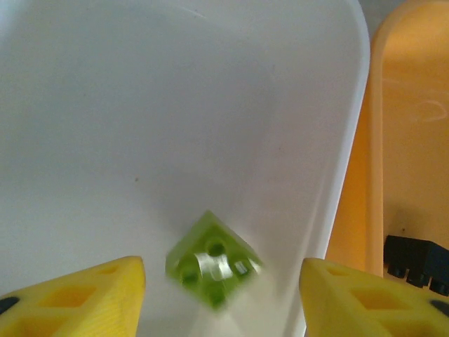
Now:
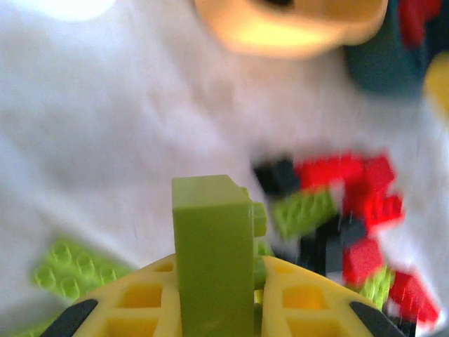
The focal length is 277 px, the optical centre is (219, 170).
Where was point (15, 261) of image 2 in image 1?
out of view
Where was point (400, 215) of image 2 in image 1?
out of view
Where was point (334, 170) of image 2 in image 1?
out of view
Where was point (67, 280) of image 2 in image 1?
out of view
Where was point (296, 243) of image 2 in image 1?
out of view
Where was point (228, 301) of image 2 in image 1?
moved
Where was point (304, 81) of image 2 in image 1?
out of view
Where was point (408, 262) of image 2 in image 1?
out of view
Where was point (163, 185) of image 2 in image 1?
out of view
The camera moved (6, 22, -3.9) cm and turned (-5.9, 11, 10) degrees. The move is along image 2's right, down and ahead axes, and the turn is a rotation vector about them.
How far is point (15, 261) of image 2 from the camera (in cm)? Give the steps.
In image 1: out of view, so can't triangulate
Depth by eye ≈ 17.1 cm
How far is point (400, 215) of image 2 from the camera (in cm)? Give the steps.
In image 1: out of view, so can't triangulate
Depth by eye ≈ 28.2 cm
